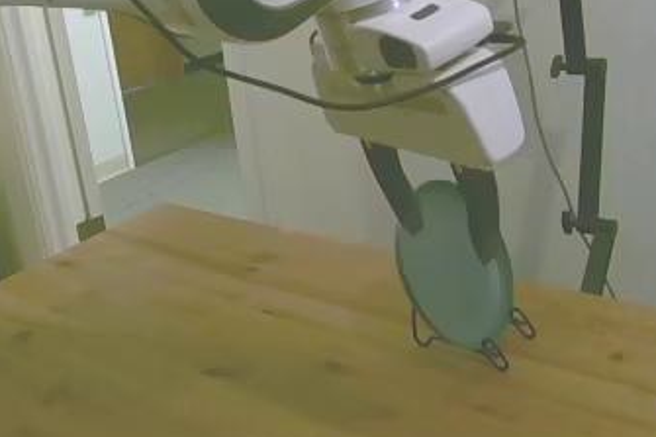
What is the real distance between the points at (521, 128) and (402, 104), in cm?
8.9
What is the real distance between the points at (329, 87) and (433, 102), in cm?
12.6
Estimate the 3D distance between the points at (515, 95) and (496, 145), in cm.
3.7
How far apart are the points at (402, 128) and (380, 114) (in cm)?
2.4
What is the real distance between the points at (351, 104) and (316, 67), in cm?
4.6
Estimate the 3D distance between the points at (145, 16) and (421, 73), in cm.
20.7
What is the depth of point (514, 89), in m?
0.51
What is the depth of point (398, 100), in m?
0.57
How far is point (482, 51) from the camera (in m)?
0.51
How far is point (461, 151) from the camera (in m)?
0.53
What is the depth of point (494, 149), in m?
0.50
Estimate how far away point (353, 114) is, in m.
0.63
